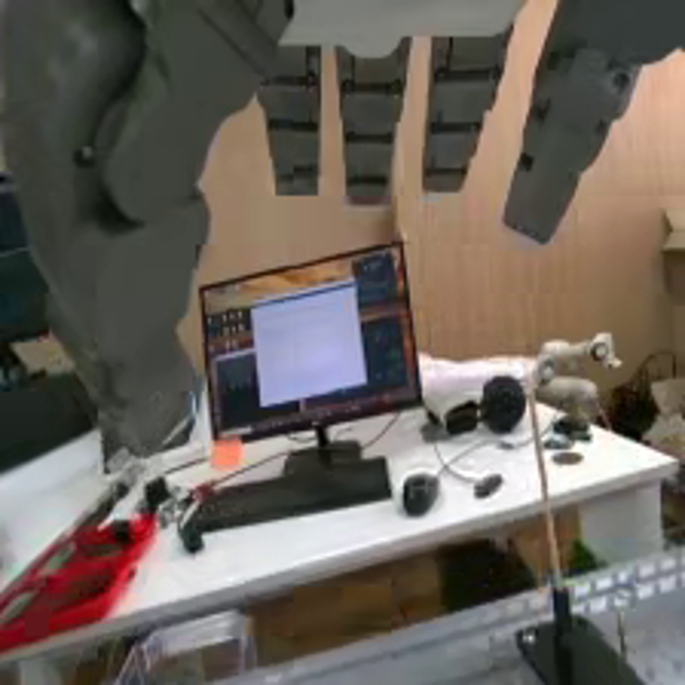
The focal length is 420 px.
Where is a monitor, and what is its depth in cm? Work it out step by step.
Pixel: (331, 340)
Opposite edges: (207, 363), (412, 325)
Apparent span = sqrt((412 - 207)^2 + (363 - 325)^2) = 208 px
True span: about 52.4 cm
Depth = focal length * true span / apparent span = 420 * 52.4 / 208 = 105.8 cm
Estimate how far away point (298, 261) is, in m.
2.666
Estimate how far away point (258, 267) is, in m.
2.643
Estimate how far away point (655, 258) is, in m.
2.841
